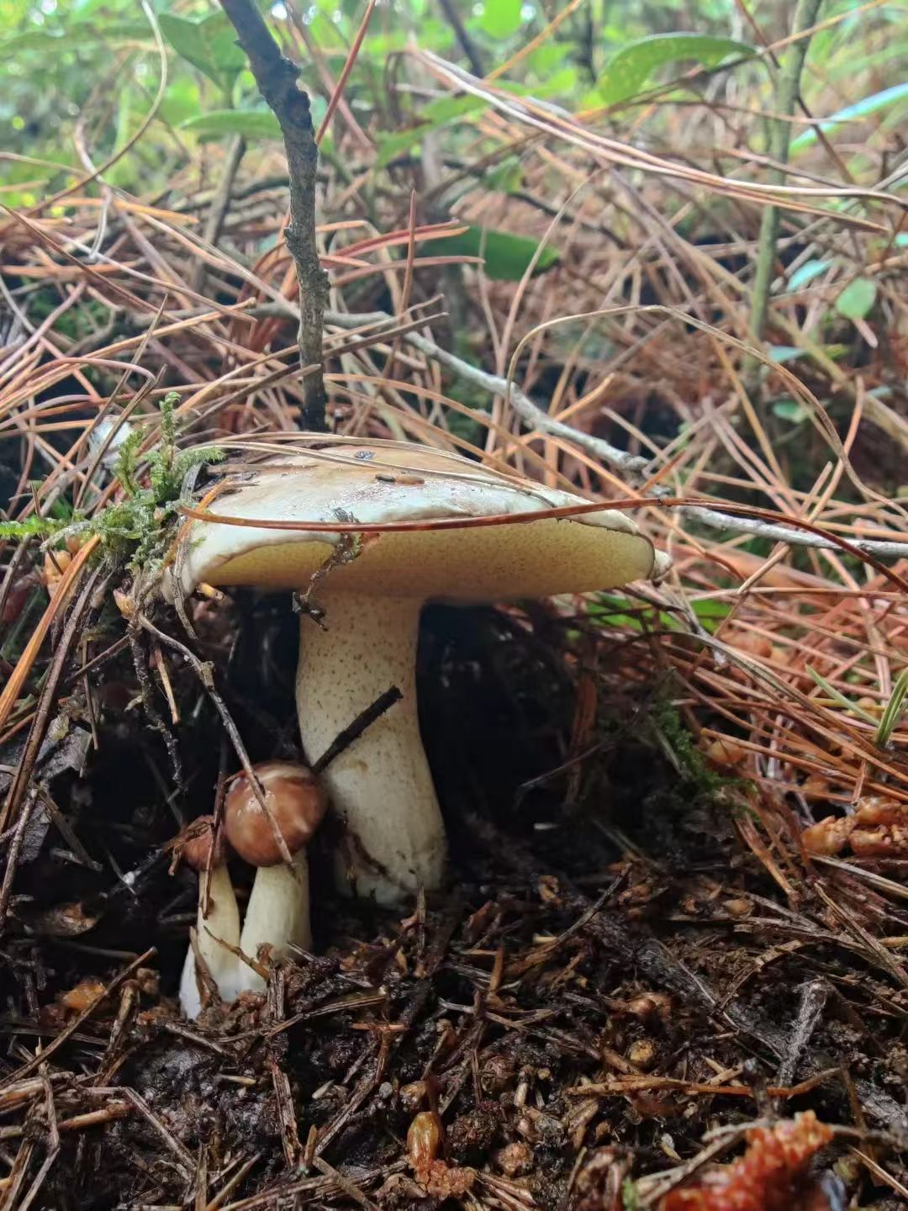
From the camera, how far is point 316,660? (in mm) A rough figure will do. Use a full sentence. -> Seen from the camera, point 316,660 lies at a depth of 213 millimeters.
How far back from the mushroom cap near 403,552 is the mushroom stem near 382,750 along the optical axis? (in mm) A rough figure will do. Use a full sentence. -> Compared with the mushroom cap near 403,552, the mushroom stem near 382,750 is farther from the lens by 36 millimeters.
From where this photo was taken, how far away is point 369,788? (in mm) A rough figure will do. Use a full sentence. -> Seen from the camera, point 369,788 lies at a depth of 209 millimeters.
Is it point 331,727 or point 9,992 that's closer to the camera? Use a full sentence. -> Of point 331,727 and point 9,992, the shallower in depth is point 9,992.
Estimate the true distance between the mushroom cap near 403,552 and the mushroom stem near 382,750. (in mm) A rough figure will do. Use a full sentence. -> The direct distance between the mushroom cap near 403,552 and the mushroom stem near 382,750 works out to 53 millimeters.
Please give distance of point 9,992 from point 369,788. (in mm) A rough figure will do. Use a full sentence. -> Taking depth into account, point 9,992 and point 369,788 are 74 millimeters apart.
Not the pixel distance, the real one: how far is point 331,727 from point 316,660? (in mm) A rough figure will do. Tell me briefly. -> The distance separating point 331,727 and point 316,660 is roughly 14 millimeters.
